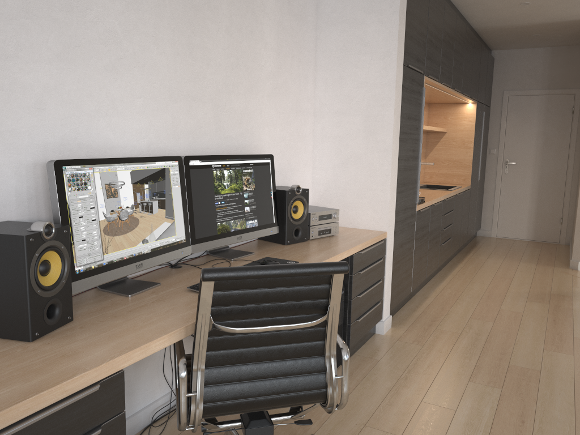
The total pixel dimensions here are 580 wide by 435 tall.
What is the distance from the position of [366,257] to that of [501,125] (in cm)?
508

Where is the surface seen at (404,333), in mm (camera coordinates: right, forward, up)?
(829, 3631, -841)

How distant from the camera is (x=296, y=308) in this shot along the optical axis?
1638 mm

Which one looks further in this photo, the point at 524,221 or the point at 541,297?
the point at 524,221

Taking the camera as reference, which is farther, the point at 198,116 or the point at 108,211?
the point at 198,116

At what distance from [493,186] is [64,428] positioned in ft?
23.5

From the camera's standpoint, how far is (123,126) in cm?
212

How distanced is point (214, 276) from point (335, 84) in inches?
96.2

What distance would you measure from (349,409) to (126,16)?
2133 millimetres

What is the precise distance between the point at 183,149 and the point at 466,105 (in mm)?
4835

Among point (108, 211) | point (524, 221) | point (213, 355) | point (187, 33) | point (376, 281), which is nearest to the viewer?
point (213, 355)

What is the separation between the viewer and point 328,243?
10.0ft

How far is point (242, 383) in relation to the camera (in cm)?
167

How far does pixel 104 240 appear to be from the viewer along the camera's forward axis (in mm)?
1867

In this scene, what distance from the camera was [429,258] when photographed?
15.5 feet

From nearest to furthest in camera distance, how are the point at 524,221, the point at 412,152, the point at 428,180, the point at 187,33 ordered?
the point at 187,33
the point at 412,152
the point at 428,180
the point at 524,221

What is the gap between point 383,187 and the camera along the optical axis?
3479 mm

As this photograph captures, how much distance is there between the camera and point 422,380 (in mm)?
2919

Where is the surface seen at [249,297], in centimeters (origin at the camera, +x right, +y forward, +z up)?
(-13, 157, -25)

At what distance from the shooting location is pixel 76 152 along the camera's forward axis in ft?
6.33

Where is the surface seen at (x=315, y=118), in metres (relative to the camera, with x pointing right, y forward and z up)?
(0.18, 3.67, 0.72)

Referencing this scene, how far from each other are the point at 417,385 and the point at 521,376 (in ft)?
2.21

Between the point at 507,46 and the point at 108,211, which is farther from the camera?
the point at 507,46
